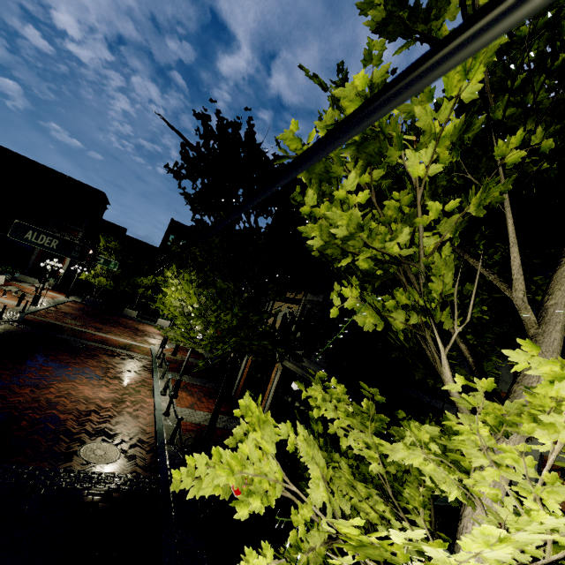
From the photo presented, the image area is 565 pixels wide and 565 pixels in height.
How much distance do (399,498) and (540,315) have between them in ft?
9.34

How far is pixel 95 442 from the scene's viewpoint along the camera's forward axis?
788cm

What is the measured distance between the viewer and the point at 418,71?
29 centimetres

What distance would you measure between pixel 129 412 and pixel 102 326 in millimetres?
15033

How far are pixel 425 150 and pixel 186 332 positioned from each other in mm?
7288

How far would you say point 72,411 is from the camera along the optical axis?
9.02m

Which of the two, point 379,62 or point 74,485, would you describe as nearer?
point 379,62

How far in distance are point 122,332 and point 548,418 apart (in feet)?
84.6

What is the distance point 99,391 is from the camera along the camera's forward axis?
1106 cm

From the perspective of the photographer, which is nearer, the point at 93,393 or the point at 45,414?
the point at 45,414

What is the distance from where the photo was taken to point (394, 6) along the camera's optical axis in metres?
1.69

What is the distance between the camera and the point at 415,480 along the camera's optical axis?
203cm

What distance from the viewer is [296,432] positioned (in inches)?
421

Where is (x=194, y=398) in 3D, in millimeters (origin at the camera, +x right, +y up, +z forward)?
(-4229, -5589, 13602)

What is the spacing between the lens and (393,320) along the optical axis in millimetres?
2330

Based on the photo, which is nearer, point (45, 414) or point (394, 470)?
point (394, 470)

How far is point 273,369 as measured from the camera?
14.1 meters

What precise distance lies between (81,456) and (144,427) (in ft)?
8.33

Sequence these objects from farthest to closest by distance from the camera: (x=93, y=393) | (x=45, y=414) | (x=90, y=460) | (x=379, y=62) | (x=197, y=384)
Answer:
1. (x=197, y=384)
2. (x=93, y=393)
3. (x=45, y=414)
4. (x=90, y=460)
5. (x=379, y=62)

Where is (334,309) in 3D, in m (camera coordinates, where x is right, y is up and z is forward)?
(0.41, -0.21, 2.22)

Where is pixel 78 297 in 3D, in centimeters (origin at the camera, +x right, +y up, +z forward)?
(-2246, -170, 3105)

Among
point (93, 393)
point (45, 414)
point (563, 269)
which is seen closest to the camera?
point (563, 269)

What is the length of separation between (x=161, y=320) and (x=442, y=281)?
34.0 meters
